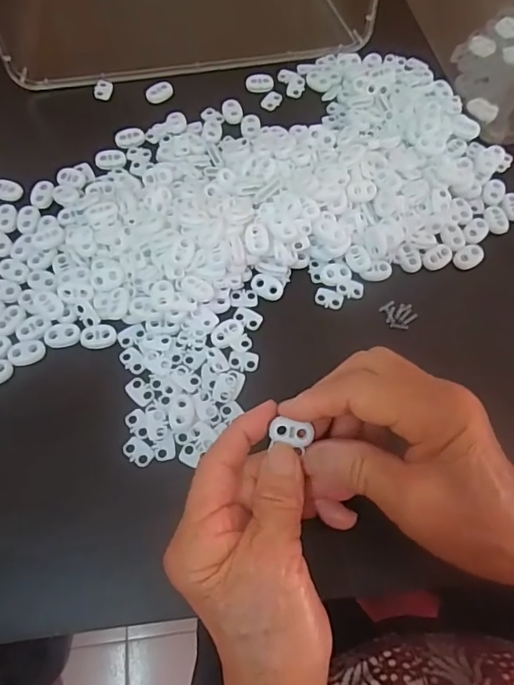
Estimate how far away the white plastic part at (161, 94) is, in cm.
40.8
